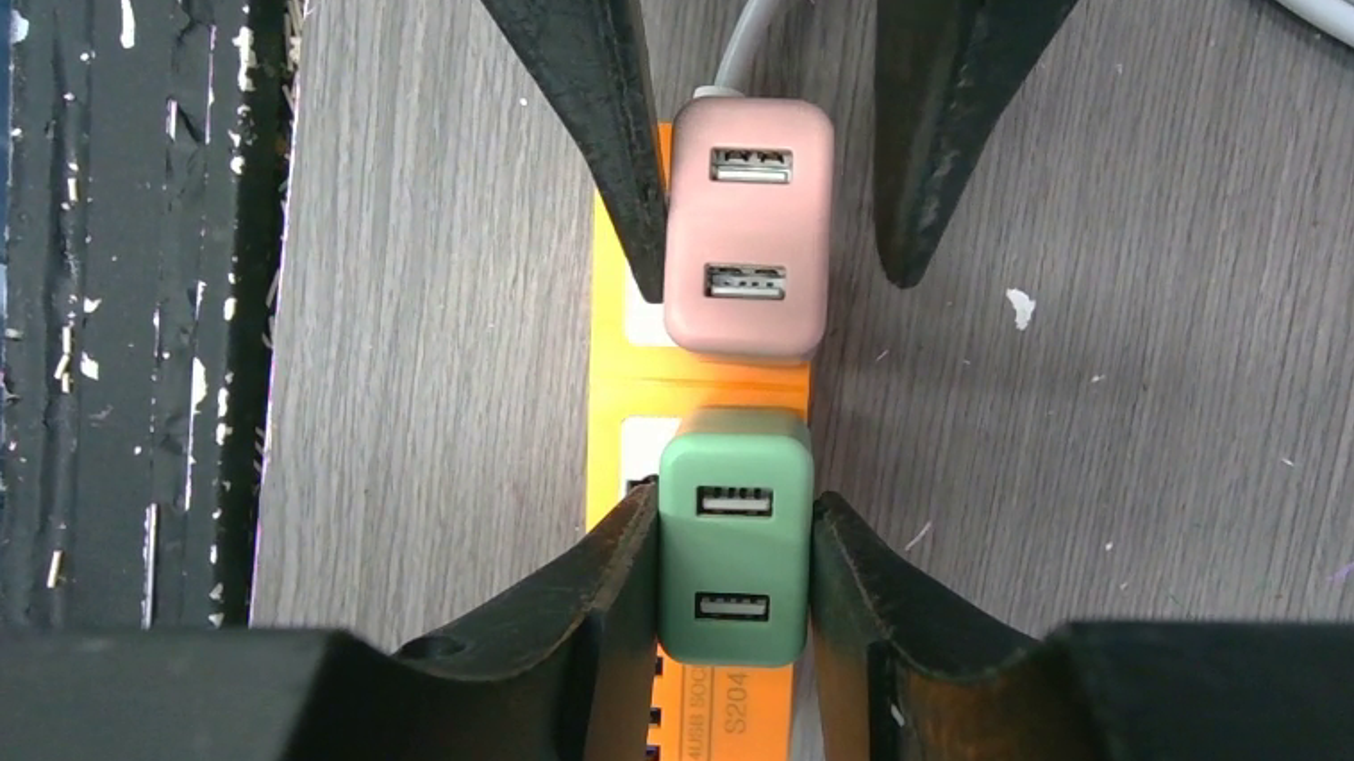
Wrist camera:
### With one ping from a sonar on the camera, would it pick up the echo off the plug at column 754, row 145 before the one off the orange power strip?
yes

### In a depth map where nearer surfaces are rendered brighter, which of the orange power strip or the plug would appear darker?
the orange power strip

